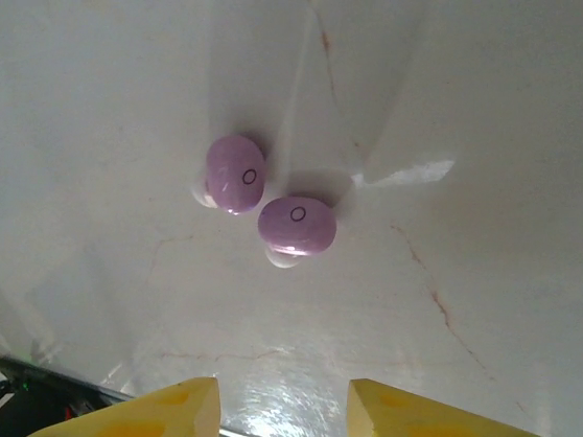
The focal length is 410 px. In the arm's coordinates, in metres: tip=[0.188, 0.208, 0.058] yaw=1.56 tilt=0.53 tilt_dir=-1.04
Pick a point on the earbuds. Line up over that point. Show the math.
Earbuds: at (298, 222)
Spot straight below the gripper: (350, 275)
Gap right in the image ≈ -0.013 m
Gap up in the image ≈ 0.023 m
Image right, in the arm's axes = (cos(yaw), sin(yaw)) = (cos(1.56), sin(1.56)) = (0.011, 1.000)
Image up, in the arm's axes = (-sin(yaw), cos(yaw)) = (-1.000, 0.011)
Move = gap right * image right + gap up * image up = -0.013 * (0.011, 1.000) + 0.023 * (-1.000, 0.011) = (-0.023, -0.013) m
Goal = tip + move = (0.188, 0.208) + (-0.023, -0.013) = (0.165, 0.195) m
Length of the move = sqrt((-0.023)^2 + (-0.013)^2) = 0.026 m
Lined up before the move (within 0.02 m)? 0.026 >= 0.02, so no
